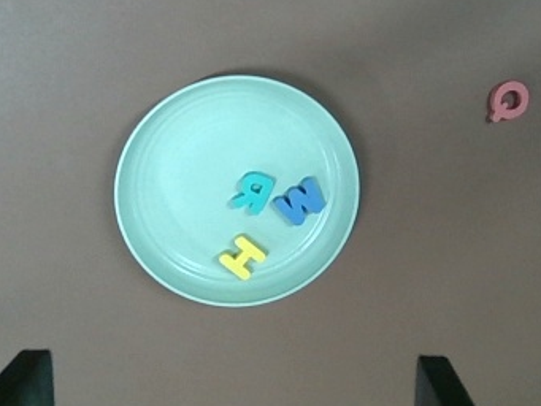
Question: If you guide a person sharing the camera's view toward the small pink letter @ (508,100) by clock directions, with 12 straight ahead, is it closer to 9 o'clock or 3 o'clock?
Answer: 3 o'clock

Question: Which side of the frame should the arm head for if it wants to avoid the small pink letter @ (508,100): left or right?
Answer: left

